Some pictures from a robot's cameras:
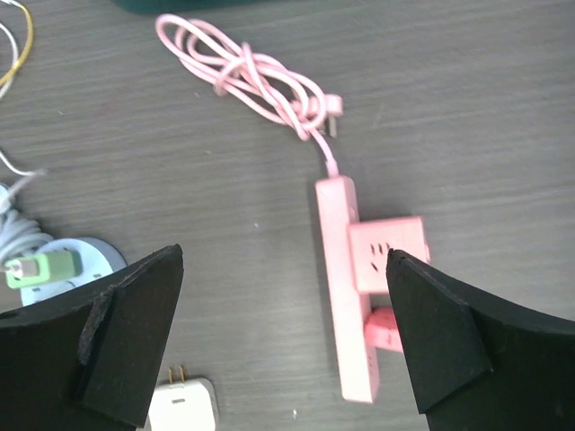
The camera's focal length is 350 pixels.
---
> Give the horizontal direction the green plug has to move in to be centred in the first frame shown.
right
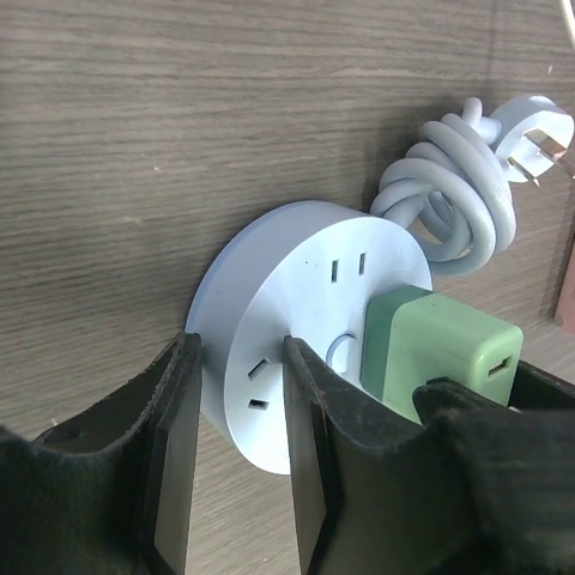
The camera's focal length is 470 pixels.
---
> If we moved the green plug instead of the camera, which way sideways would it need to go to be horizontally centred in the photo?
left
